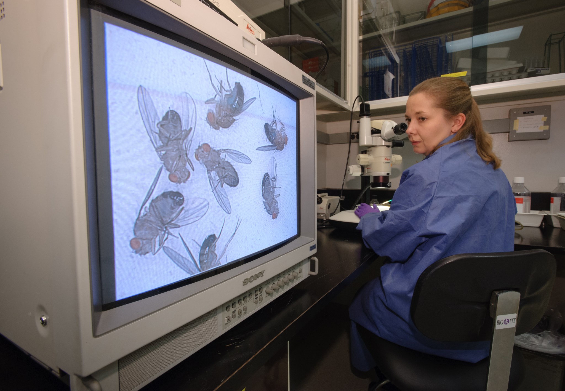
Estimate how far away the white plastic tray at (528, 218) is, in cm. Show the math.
Edges: (515, 214), (546, 214)
Actual size ≈ 16.5 cm
Size in pixels = 546 - 515 = 31 px
Focal length ≈ 260 px
Depth = focal length × actual size / size in pixels = 260 × 16.5 / 31 = 138.4 cm
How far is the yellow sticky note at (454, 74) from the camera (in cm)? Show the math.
Edges: (441, 76), (467, 72)
Actual size ≈ 16.3 cm
Size in pixels = √((467 - 441)² + (76 - 72)²) = 26 px
Depth = focal length × actual size / size in pixels = 260 × 16.3 / 26 = 163.0 cm
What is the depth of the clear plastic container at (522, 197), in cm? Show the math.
Edges: (518, 177), (526, 212)
Actual size ≈ 20.4 cm
Size in pixels = √((526 - 518)² + (212 - 177)²) = 36 px
Depth = focal length × actual size / size in pixels = 260 × 20.4 / 36 = 147.3 cm
